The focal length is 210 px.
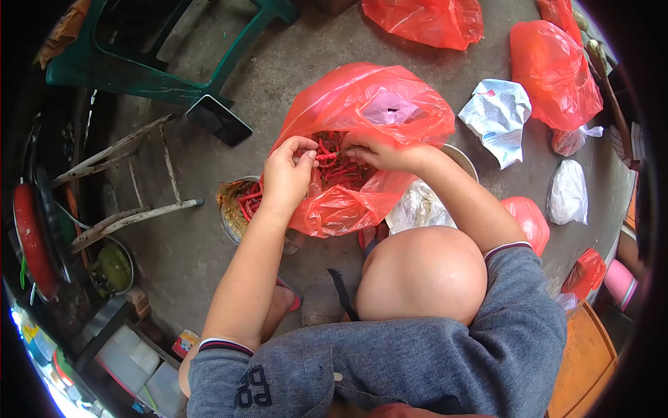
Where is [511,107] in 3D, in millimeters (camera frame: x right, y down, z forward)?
(417, -237, 296)

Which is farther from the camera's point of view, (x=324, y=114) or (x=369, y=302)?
(x=324, y=114)

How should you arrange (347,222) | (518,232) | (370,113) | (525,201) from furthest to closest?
(525,201) > (347,222) > (370,113) > (518,232)

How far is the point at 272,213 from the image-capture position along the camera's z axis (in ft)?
0.837

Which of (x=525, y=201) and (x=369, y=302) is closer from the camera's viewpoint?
(x=369, y=302)

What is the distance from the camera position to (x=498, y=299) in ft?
0.490

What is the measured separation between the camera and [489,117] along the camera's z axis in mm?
343

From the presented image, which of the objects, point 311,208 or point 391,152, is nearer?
point 391,152

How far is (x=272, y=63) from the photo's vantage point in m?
0.405

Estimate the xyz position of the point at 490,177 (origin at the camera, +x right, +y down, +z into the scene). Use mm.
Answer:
(438, -96, 438)

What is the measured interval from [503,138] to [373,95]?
0.351 meters

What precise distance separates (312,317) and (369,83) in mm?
530

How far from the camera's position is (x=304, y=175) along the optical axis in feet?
0.907

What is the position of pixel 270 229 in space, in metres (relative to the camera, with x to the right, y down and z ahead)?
(-0.067, 0.019, 0.254)

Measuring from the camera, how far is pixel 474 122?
0.366 meters

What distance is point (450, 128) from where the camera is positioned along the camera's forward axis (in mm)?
247

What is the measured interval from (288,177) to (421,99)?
21.4 cm

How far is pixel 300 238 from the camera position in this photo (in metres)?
0.394

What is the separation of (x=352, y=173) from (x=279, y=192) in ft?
0.874

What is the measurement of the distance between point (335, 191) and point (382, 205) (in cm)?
7.6

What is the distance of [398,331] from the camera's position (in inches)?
6.54

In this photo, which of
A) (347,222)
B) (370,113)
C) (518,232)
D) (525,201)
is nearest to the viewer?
(518,232)

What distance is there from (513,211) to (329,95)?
19.79 inches
